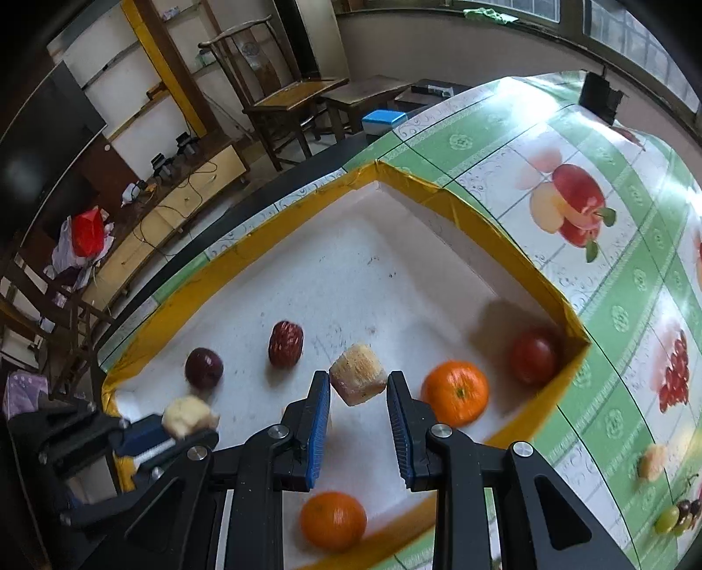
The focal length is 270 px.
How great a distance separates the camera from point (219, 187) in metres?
1.310

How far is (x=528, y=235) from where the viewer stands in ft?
0.537

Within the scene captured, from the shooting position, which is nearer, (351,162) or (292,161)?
(351,162)

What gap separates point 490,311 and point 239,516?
16.3cm

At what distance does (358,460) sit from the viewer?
0.138 metres

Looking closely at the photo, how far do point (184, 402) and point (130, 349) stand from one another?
0.273 ft

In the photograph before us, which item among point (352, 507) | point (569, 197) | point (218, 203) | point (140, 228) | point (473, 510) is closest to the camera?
point (473, 510)

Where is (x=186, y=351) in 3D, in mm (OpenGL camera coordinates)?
(-130, -32, -181)

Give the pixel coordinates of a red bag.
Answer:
[88, 233]

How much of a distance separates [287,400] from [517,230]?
0.198 m

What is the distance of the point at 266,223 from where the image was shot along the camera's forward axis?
0.164 metres

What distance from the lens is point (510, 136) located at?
0.569ft

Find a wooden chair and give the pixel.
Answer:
(281, 94)

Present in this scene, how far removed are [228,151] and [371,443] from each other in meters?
1.596

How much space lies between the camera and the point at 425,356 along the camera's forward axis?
0.502 ft

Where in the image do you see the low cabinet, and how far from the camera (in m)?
(176,206), 1.209 m

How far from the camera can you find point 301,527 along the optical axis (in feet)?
0.341

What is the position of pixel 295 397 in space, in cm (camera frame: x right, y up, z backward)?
(-3.5, -5.3, -15.7)

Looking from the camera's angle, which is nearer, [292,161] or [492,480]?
[492,480]

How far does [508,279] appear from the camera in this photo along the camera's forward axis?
5.45 inches
